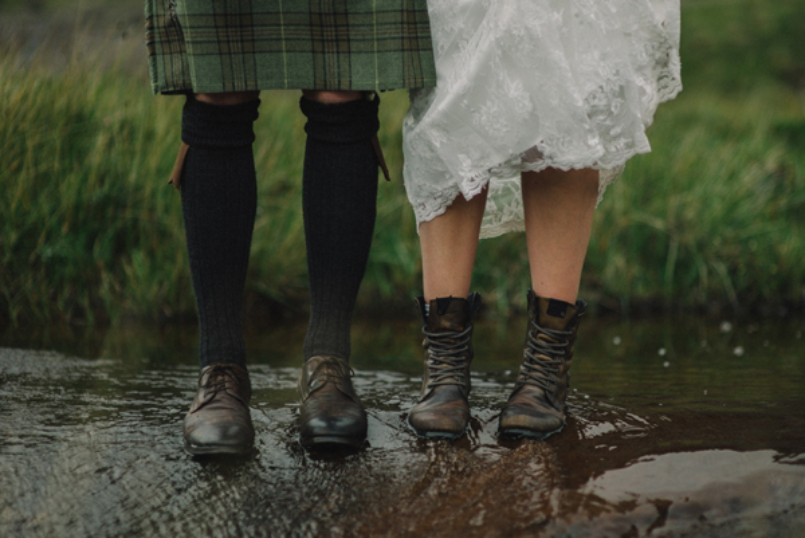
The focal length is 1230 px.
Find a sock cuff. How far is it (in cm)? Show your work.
Location: (341, 120)
Edge pixels: (307, 120), (379, 120)
Apparent size = 379 - 307 = 72 px
Physical size ≈ 11.0 cm
Depth = focal length × physical size / apparent size = 1230 × 11.0 / 72 = 187.9 cm
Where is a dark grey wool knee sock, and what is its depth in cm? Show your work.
Location: (219, 220)
Edge pixels: (219, 108), (219, 360)
Apparent size = 360 - 108 = 252 px
Physical size ≈ 38.9 cm
Depth = focal length × physical size / apparent size = 1230 × 38.9 / 252 = 189.9 cm
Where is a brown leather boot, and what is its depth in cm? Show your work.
Location: (542, 370)
Edge pixels: (526, 436), (560, 301)
Apparent size = √((560 - 526)² + (436 - 301)²) = 139 px
Physical size ≈ 22.2 cm
Depth = focal length × physical size / apparent size = 1230 × 22.2 / 139 = 196.4 cm
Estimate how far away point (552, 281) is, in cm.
194.6
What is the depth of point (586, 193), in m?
1.93
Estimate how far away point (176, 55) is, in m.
1.83
